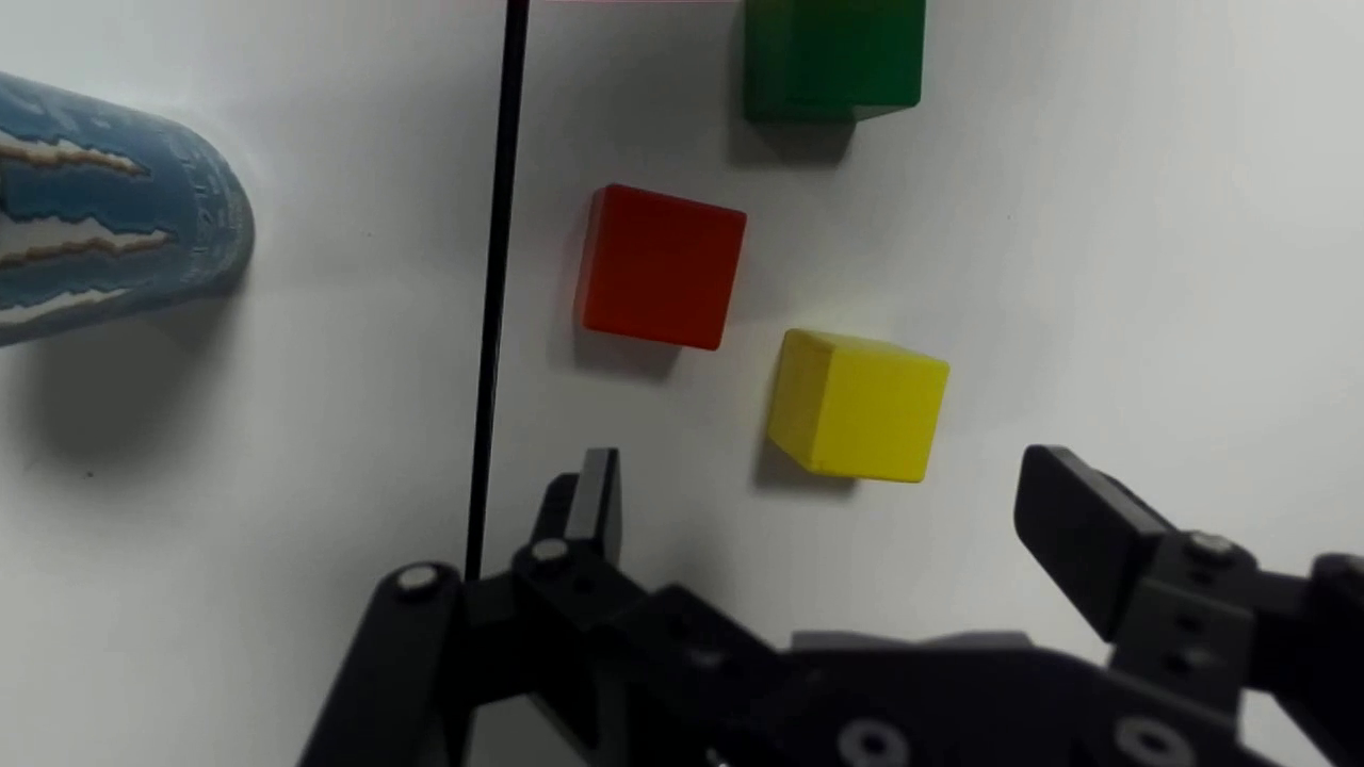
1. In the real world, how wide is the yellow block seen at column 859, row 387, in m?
0.066 metres
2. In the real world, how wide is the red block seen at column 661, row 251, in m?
0.052 metres
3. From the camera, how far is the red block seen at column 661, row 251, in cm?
24.6 centimetres
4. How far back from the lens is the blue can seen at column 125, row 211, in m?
0.182 metres
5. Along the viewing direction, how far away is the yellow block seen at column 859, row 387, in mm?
272 millimetres
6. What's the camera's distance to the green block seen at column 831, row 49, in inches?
9.6 inches
